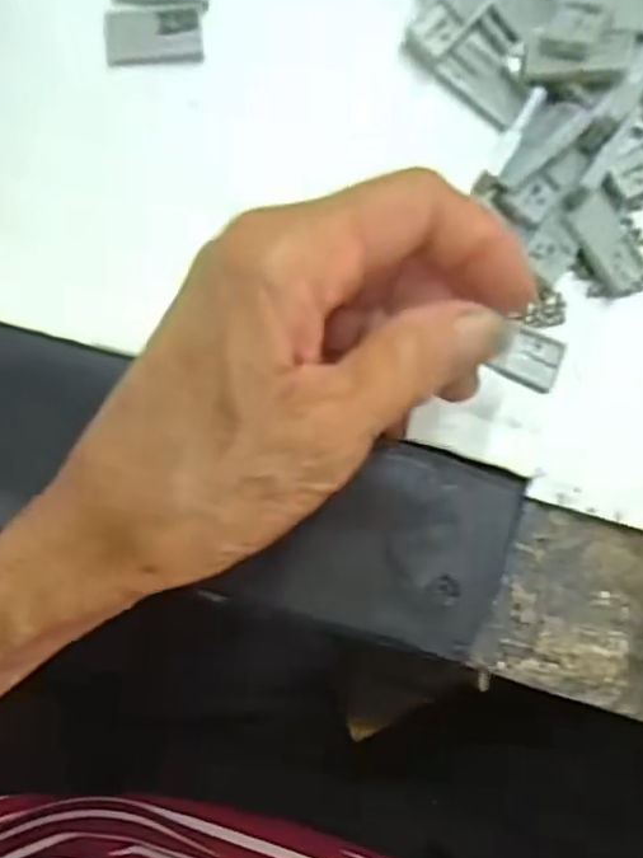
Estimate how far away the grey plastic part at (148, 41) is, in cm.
22.3
